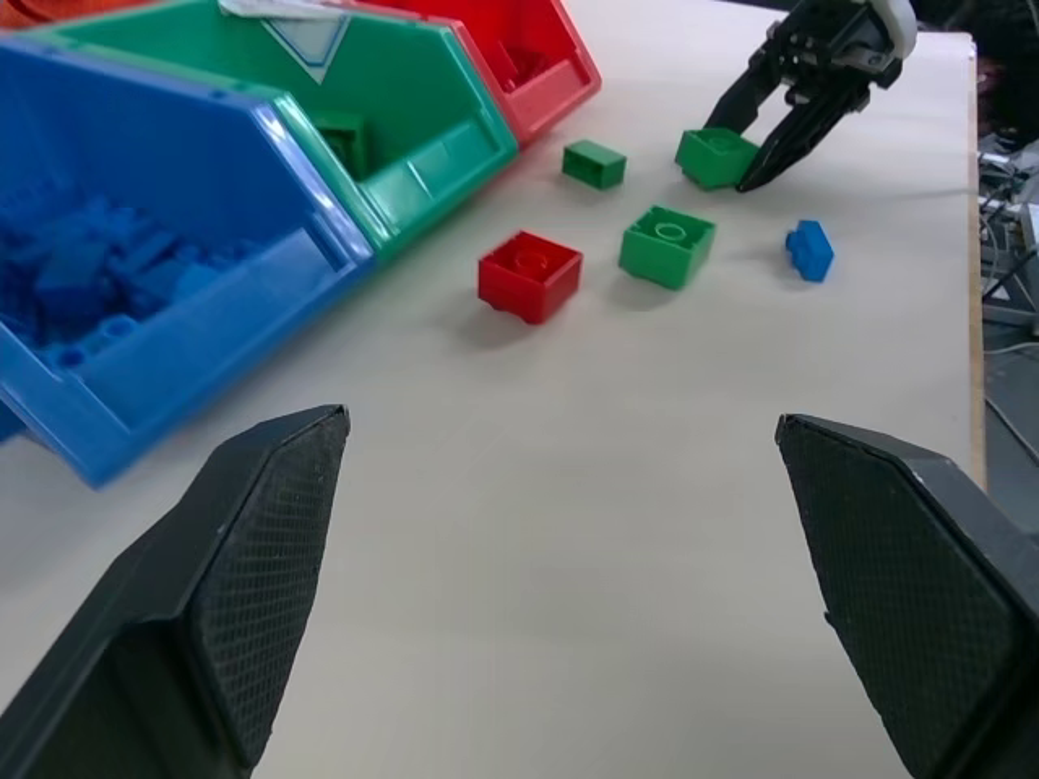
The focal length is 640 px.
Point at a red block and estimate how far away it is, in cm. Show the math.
Location: (531, 275)
Endpoints: (482, 260), (572, 294)
Size in pixels = sqrt((572 - 482)^2 + (294 - 260)^2) = 96 px
Physical size: about 3.7 cm
Depth = focal length * physical size / size in pixels = 640 * 3.7 / 96 = 24.7 cm
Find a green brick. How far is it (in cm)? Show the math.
Location: (716, 158)
Endpoints: (681, 137), (743, 174)
Size in pixels = sqrt((743 - 681)^2 + (174 - 137)^2) = 72 px
Physical size: about 4.0 cm
Depth = focal length * physical size / size in pixels = 640 * 4.0 / 72 = 35.6 cm
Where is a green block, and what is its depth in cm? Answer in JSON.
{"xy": [666, 247], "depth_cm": 25.8}
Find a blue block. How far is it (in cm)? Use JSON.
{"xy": [809, 247], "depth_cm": 27.7}
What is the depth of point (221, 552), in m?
0.06
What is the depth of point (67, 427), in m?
0.14
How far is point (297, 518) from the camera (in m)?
0.08
